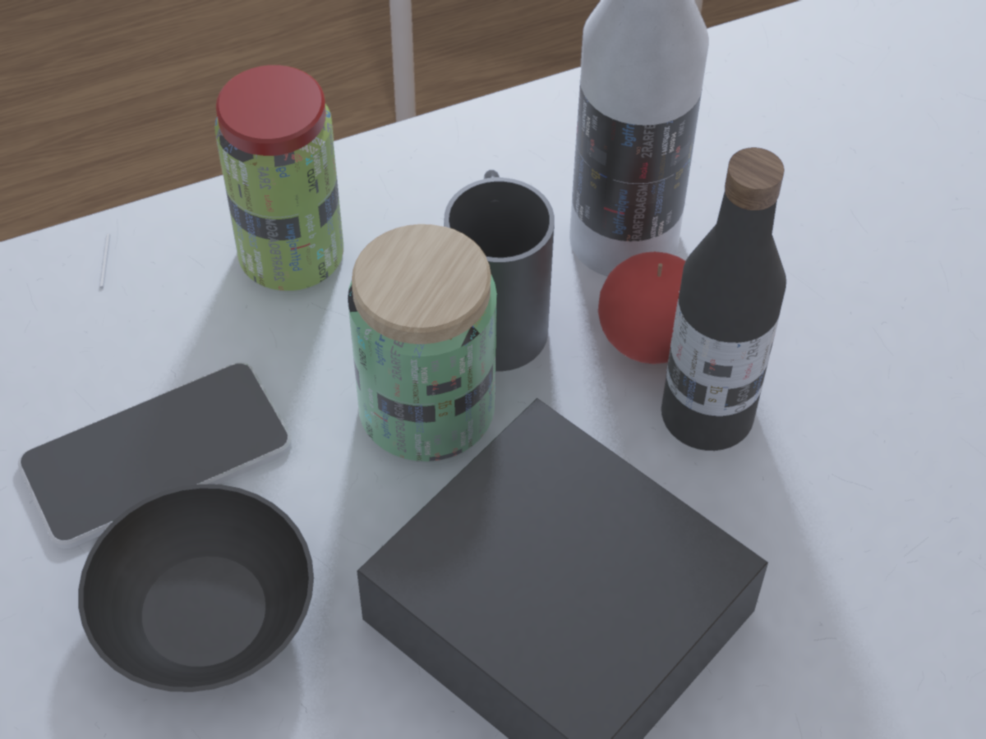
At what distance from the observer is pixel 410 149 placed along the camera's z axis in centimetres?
121.6

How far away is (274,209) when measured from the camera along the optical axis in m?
1.065

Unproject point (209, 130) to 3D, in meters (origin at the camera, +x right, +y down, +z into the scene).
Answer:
(-0.404, -0.340, 2.411)

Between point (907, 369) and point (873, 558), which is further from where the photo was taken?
point (907, 369)

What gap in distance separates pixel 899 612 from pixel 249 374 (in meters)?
0.431

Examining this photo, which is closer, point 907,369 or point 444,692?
point 444,692

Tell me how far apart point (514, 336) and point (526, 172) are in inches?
6.97

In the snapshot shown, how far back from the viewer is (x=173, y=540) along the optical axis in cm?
101.3

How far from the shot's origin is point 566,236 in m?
1.170

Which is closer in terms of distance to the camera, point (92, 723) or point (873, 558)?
point (92, 723)

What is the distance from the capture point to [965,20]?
4.262 feet

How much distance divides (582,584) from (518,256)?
20.3 centimetres

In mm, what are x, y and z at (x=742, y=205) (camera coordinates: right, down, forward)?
(133, -87, 902)

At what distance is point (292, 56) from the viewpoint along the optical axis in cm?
250.0

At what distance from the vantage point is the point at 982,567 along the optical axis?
1.021m

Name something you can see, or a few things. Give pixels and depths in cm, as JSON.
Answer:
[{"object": "phone", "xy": [153, 452], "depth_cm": 105.4}, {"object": "box", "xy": [559, 586], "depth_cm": 94.3}]

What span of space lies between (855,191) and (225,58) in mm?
1491

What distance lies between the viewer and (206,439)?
106.0cm
